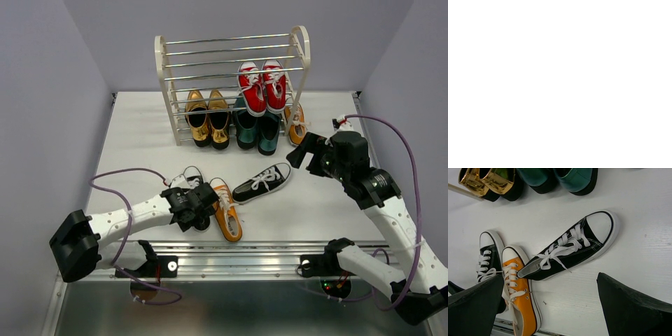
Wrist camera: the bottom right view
the camera and the black shoe at x=571, y=248 less than 40 centimetres apart?
(A) Yes (B) No
A
Which is nearer in depth, pixel x=637, y=332 or pixel x=548, y=230?
(A) pixel x=548, y=230 (B) pixel x=637, y=332
B
Compute the depth of pixel x=513, y=178 in camera coordinates.
(A) 41.3 centimetres (B) 22.5 centimetres
A
How much distance lies between the black shoe at x=571, y=248 and pixel x=663, y=180, point to point?
(A) 42.6 centimetres (B) 22.7 centimetres
B
Are the camera and pixel x=663, y=180 separated by more than 70 centimetres?
(A) Yes (B) No
B
Need the farther of pixel x=524, y=178 and pixel x=659, y=317 from the camera.
(A) pixel x=659, y=317 (B) pixel x=524, y=178
B
